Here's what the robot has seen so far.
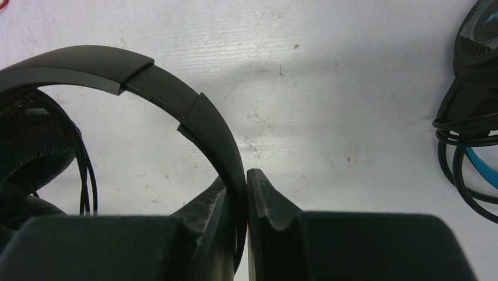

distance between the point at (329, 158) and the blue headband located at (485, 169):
12.9 centimetres
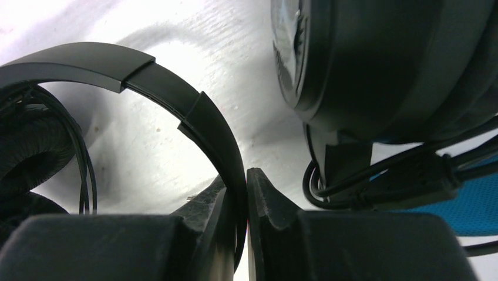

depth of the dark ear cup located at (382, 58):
5.8 centimetres
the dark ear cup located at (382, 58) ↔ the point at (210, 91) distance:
11.3 centimetres
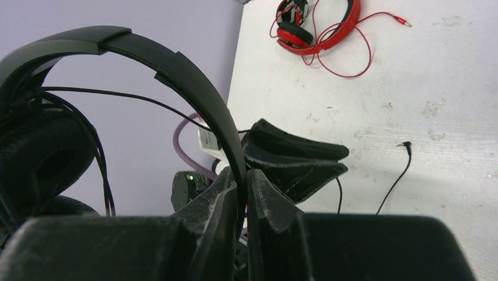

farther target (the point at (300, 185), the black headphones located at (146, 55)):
the point at (300, 185)
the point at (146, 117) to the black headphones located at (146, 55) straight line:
68.9 centimetres
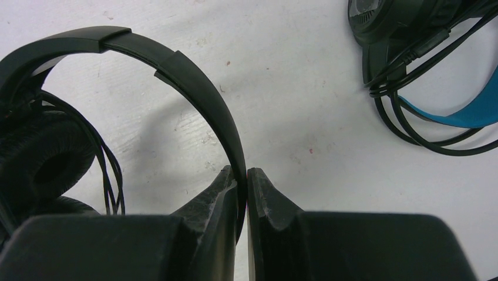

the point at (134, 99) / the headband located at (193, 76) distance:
19.6 centimetres
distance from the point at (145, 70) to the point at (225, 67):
8.5 centimetres
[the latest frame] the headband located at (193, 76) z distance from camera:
10.2 centimetres
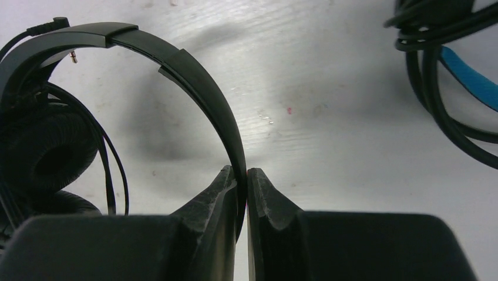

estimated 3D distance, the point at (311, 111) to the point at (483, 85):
9.6 centimetres
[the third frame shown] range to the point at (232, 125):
11.4 centimetres
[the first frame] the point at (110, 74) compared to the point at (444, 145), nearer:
the point at (110, 74)
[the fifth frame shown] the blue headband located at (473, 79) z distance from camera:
12.4 centimetres
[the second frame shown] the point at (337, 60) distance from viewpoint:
6.2 centimetres
